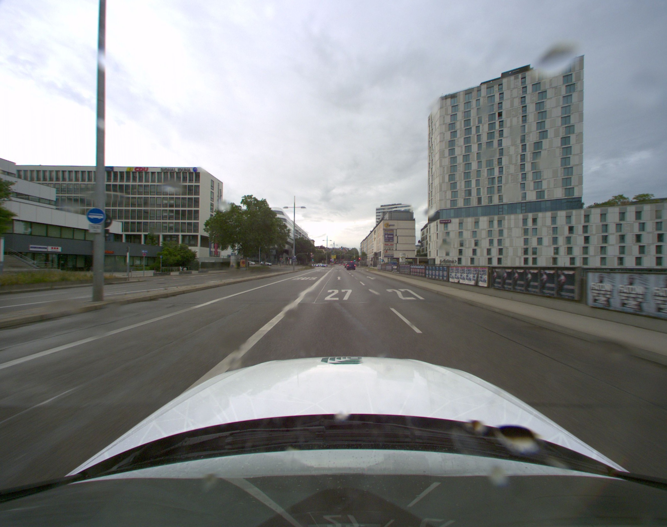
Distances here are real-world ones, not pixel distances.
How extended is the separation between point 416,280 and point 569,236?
77994mm

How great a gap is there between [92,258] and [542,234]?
107m

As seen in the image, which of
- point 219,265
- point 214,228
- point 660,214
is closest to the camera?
point 214,228

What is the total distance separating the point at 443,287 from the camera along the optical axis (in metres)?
14.2

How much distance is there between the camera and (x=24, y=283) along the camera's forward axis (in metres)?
16.0

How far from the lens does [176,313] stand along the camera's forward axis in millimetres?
7759

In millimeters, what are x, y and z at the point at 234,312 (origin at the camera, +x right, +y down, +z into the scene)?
(-3270, 1576, 7901)

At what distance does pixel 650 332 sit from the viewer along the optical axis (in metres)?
4.86

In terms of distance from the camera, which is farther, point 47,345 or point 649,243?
point 649,243

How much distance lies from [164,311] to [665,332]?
492 inches

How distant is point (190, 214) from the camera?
220ft

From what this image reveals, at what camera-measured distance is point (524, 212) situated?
74.6m

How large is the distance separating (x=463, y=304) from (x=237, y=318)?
763 cm

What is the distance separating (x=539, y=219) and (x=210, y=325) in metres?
92.0

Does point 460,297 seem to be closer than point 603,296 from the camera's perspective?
No

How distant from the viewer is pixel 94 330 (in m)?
5.88

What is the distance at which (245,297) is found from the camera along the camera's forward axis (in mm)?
11505

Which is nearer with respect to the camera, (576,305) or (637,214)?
(576,305)

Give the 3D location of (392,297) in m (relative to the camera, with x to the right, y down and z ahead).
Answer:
(2.46, 1.55, 11.23)

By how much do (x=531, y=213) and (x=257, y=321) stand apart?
3584 inches

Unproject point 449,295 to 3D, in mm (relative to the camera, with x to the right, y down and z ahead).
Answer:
(5002, 1452, 11158)

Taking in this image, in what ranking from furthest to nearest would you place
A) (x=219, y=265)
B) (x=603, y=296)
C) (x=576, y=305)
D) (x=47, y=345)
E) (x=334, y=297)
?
(x=219, y=265), (x=334, y=297), (x=576, y=305), (x=603, y=296), (x=47, y=345)

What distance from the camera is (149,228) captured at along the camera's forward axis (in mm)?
61382
